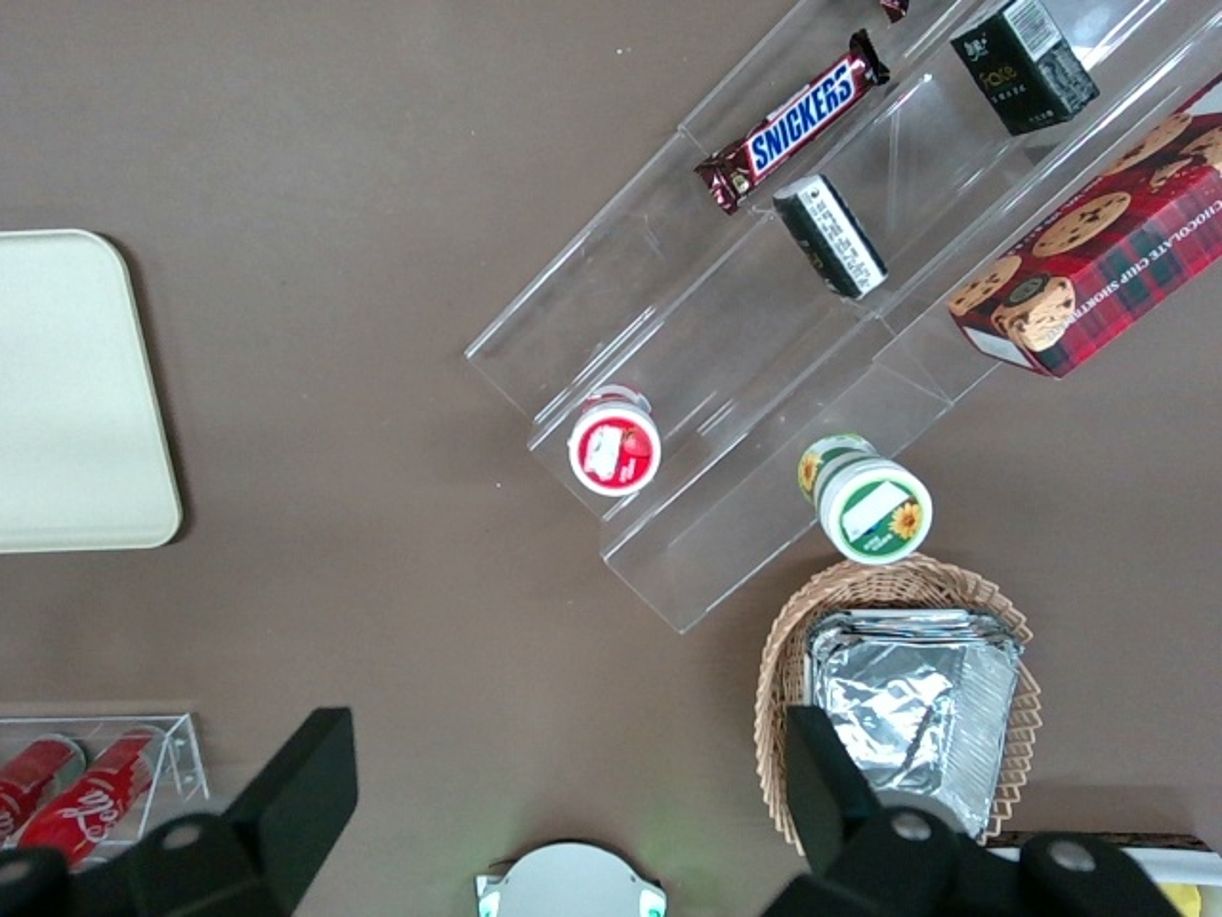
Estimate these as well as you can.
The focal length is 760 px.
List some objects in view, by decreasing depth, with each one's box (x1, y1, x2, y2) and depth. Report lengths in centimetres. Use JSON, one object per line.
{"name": "wicker basket", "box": [754, 554, 1041, 852], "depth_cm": 62.4}
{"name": "silver foil package", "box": [806, 609, 1022, 837], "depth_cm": 61.1}
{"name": "clear plastic tiered shelf", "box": [468, 0, 1222, 630], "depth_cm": 59.4}
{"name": "chocolate bar", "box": [695, 31, 890, 214], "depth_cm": 48.9}
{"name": "chocolate bar", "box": [773, 176, 888, 300], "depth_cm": 40.9}

